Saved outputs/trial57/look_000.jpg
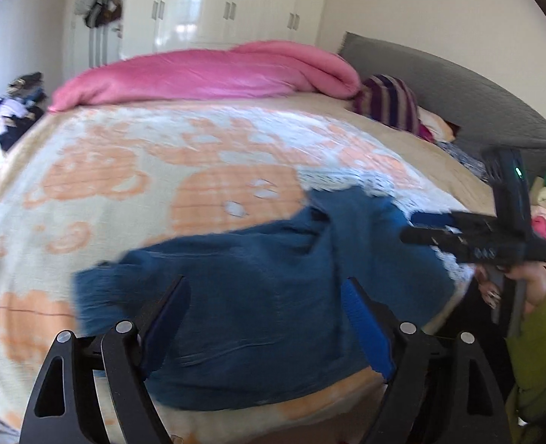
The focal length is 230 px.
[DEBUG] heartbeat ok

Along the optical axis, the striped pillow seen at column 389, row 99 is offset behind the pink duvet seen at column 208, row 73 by 10.3 inches.
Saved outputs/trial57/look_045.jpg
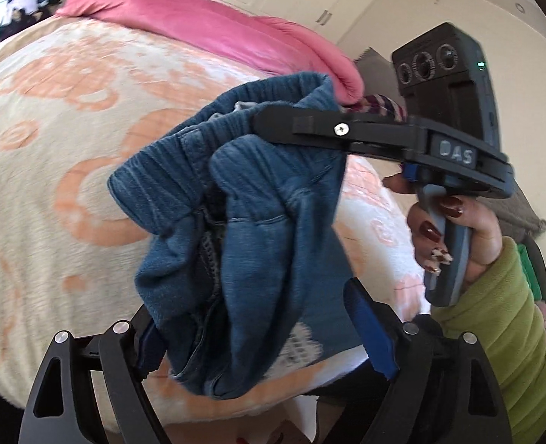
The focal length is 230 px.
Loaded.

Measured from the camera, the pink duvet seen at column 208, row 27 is 21.9 inches away.
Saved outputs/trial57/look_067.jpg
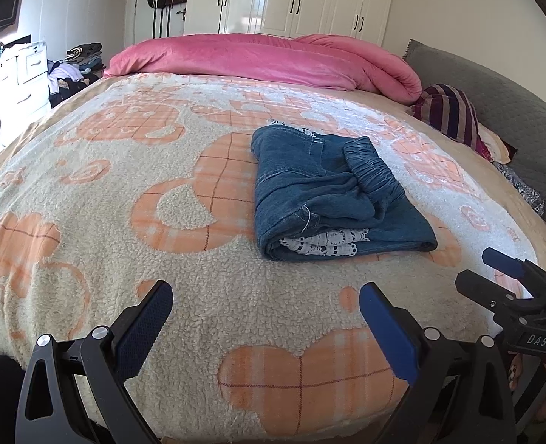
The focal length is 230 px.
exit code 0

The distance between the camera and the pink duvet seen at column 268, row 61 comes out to 27.8 inches.
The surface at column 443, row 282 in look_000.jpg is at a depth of 10.6 inches.
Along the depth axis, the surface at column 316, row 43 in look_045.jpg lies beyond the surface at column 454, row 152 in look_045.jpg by 35.6 inches.
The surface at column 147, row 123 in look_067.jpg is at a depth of 12.6 inches.
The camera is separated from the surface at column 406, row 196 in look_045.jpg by 30.1 inches.
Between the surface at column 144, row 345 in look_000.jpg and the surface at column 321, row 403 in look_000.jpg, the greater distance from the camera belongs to the surface at column 321, row 403 in look_000.jpg.
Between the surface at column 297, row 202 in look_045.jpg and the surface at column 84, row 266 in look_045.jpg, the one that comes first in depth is the surface at column 297, row 202 in look_045.jpg.
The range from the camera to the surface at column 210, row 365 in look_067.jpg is 4.7 inches.
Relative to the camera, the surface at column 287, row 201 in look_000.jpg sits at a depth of 14.1 inches.
